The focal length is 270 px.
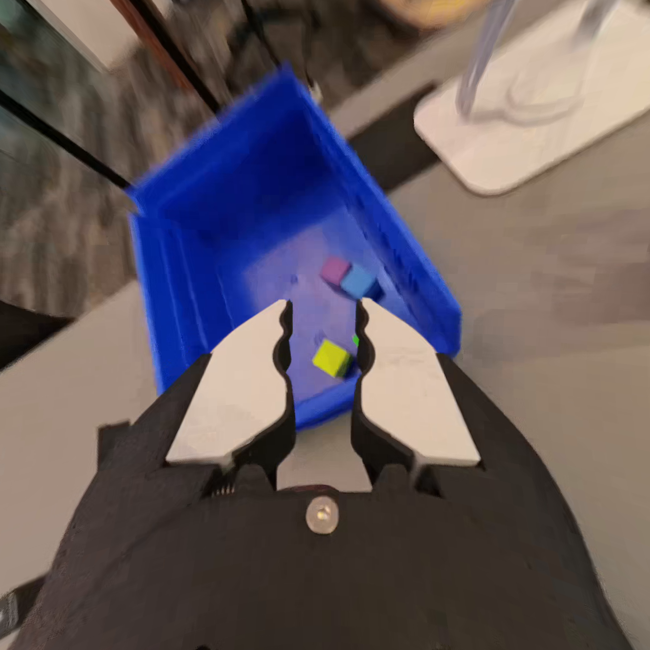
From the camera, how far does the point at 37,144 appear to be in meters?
2.812

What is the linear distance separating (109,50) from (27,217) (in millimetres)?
1775

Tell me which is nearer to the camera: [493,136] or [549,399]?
[549,399]

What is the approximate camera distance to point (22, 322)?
27.41 inches

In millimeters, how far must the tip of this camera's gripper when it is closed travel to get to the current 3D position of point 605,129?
340

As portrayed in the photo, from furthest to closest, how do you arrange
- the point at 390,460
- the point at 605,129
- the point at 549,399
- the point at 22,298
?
the point at 22,298
the point at 605,129
the point at 549,399
the point at 390,460

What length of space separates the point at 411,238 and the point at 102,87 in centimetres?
401.0

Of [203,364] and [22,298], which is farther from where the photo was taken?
[22,298]

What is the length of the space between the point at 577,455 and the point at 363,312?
0.743ft

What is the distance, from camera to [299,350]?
28.7 cm

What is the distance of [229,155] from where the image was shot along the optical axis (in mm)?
296

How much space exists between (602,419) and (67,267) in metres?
2.746

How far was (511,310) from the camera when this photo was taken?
25.2 cm

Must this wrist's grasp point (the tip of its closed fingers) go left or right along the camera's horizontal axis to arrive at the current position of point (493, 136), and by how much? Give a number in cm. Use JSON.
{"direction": "right", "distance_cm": 18.5}

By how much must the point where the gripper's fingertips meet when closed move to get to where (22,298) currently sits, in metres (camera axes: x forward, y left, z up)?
(1.934, 2.304, 0.195)

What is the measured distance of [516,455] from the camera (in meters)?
0.062

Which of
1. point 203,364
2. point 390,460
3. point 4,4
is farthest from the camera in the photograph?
point 4,4

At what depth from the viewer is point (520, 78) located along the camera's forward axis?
296mm

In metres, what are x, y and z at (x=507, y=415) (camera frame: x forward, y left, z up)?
(0.232, -0.156, -0.077)

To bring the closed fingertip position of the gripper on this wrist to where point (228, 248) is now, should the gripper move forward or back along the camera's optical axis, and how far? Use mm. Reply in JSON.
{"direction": "forward", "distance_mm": 217}

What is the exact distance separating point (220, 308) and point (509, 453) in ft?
1.026

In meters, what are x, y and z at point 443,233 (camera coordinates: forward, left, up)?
(0.294, -0.128, 0.099)

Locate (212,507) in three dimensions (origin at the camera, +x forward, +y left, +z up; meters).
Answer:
(0.050, 0.020, -0.033)

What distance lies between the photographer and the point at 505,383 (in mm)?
239

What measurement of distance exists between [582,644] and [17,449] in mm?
821

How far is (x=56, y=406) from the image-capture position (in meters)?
0.520

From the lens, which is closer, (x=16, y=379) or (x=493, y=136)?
(x=493, y=136)
